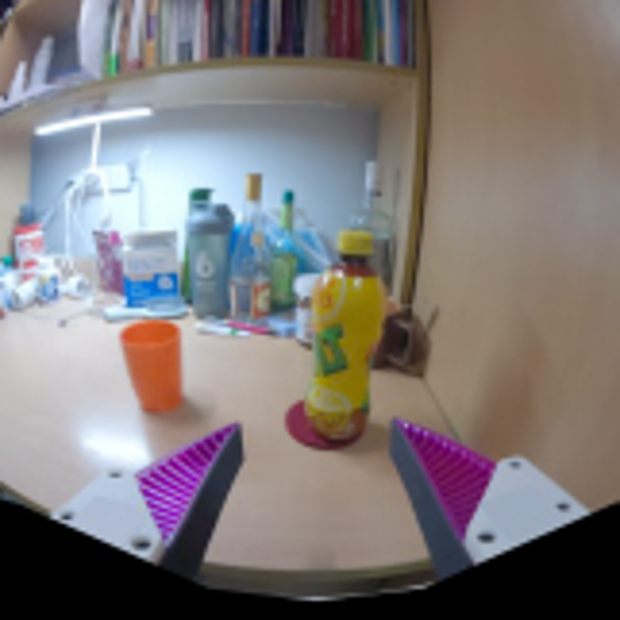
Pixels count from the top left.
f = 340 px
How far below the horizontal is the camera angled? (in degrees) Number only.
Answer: 20
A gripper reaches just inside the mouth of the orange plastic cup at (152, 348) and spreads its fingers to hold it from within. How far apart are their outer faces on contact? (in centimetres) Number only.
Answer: 6.6
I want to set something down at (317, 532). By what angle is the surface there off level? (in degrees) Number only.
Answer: 0
